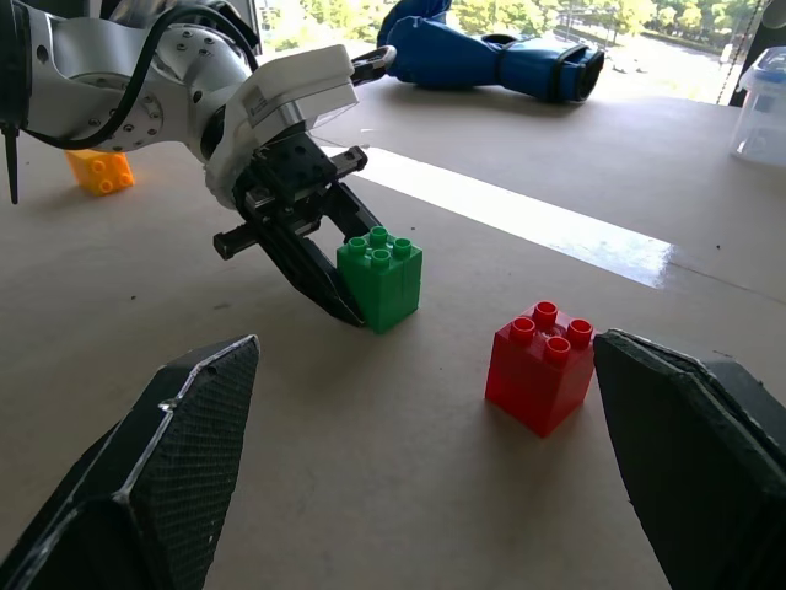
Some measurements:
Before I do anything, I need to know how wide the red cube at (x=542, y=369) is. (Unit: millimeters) 45 millimeters.
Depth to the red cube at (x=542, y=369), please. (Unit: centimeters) 18.1 centimeters.
